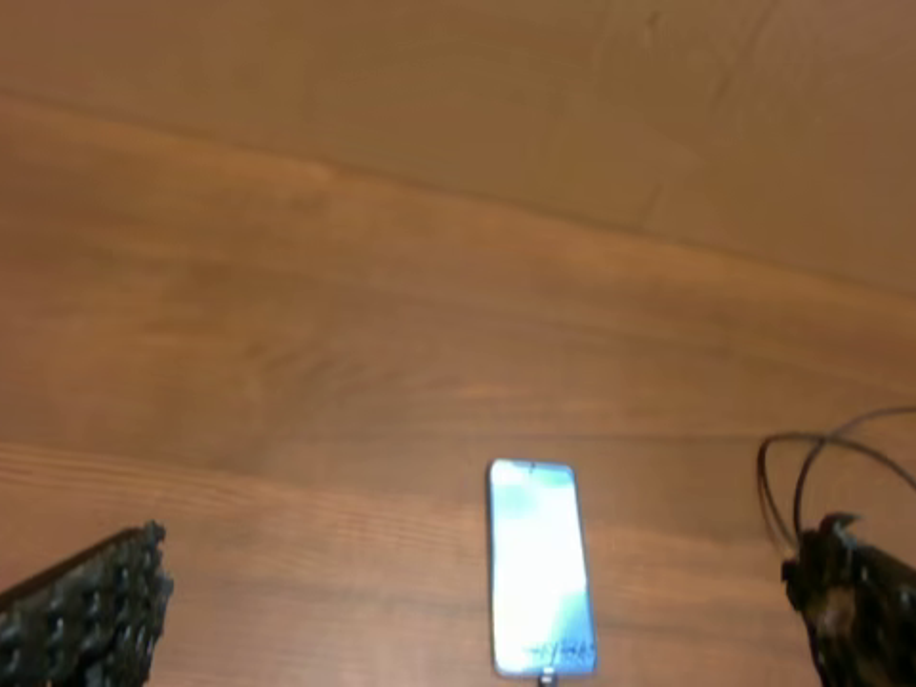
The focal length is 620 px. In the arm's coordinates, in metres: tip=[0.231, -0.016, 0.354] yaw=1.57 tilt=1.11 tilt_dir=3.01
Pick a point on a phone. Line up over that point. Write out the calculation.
Phone: at (539, 560)
Spot straight below the gripper: below the image
Offset right in the image ≈ 0.160 m
Offset up in the image ≈ 0.123 m
Image right, in the arm's axes = (cos(yaw), sin(yaw)) = (cos(1.57), sin(1.57)) = (0.001, 1.000)
Image up, in the arm's axes = (-sin(yaw), cos(yaw)) = (-1.000, 0.001)
Move = offset right × image right + offset up × image up = 0.160 × (0.001, 1.000) + 0.123 × (-1.000, 0.001) = (-0.123, 0.160) m
New position = tip + move = (0.231, -0.016) + (-0.123, 0.160) = (0.108, 0.144) m
Distance to move = √((-0.123)² + 0.160²) = 0.202 m
Lined up before moving (within 0.02 m)? 0.202 ≥ 0.02, so no
